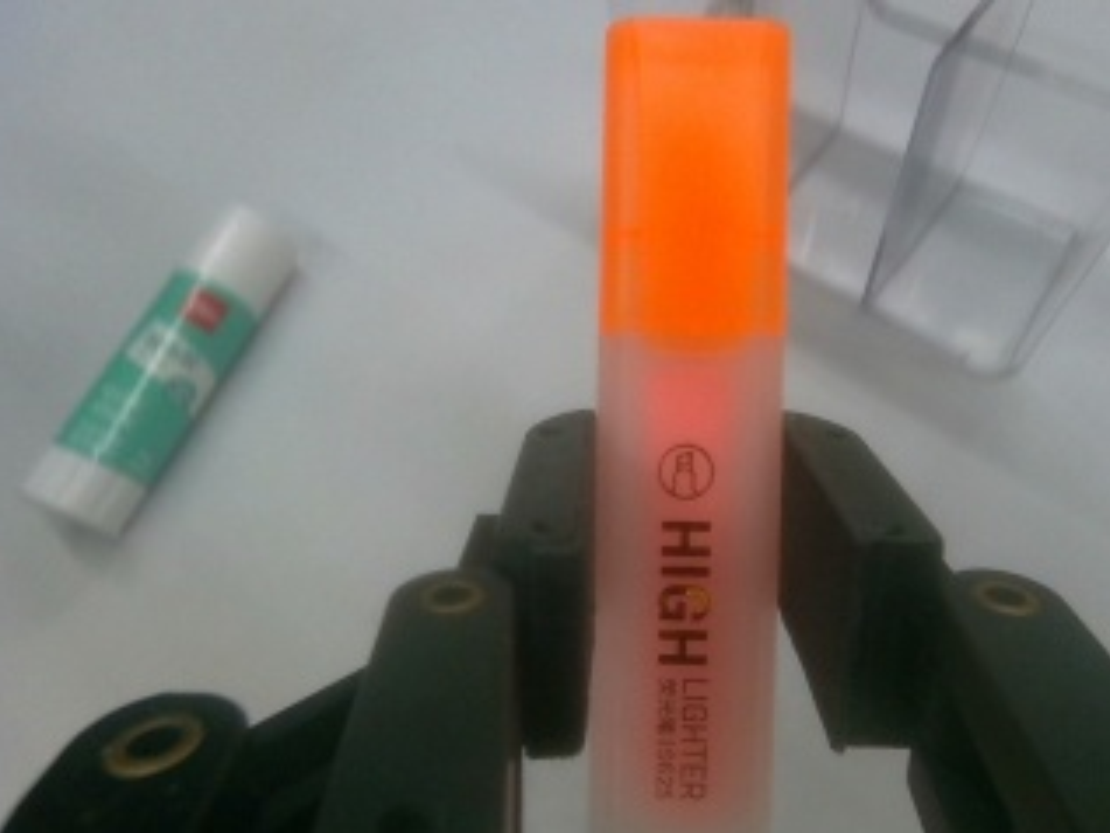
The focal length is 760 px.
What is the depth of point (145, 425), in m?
0.198
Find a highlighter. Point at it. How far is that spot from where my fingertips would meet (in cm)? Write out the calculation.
Where the fingertips would meet: pixel (679, 464), depth ≈ 11.2 cm
Highlighter: pixel (695, 68), depth ≈ 7.8 cm
Forward = object depth − fingertip depth = 7.8 − 11.2 = -3.4 cm
Right of the fingertips ≈ -0.1 cm
Down from the fingertips ≈ -4.3 cm
Distance = √(forward² + right² + down²) = √((-3.4)² + (-0.1)² + (-4.3)²) = 5.5 cm
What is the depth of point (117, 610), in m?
0.194
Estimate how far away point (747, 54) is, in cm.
7.7
